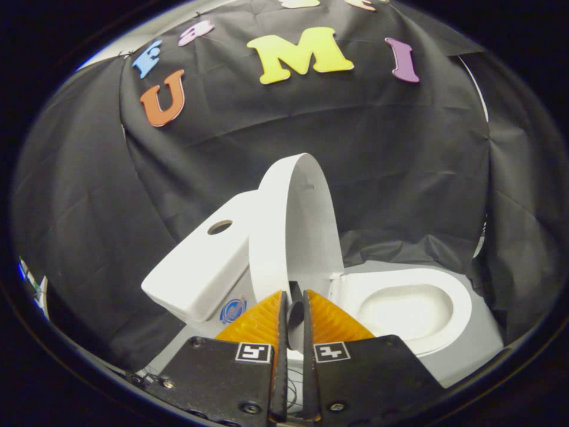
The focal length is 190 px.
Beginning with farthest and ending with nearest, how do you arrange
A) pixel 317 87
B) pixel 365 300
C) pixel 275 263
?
pixel 317 87
pixel 365 300
pixel 275 263

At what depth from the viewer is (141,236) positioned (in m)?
0.910

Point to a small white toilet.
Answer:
(446, 332)

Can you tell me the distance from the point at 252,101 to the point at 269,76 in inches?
6.13

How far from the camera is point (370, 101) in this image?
0.620m

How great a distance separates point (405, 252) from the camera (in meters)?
1.024

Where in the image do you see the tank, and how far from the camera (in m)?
(203, 267), 0.223 m

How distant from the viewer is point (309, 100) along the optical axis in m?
0.668

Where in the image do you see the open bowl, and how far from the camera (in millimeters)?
(407, 308), 425 millimeters

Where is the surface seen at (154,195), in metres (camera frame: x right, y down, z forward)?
(-0.803, -0.130, 0.975)

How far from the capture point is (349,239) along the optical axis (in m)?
1.106

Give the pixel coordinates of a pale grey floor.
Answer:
(475, 356)

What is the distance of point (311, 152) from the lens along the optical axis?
0.826 m

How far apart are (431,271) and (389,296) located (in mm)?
163

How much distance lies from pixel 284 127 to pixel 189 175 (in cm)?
59.6

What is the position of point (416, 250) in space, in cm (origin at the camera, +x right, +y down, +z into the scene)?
(83.5, 26.9, 97.6)

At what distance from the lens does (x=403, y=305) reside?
1.426 feet

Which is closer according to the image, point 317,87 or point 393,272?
point 393,272

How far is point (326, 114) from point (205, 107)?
57.2cm

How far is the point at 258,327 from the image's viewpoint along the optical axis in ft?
0.291
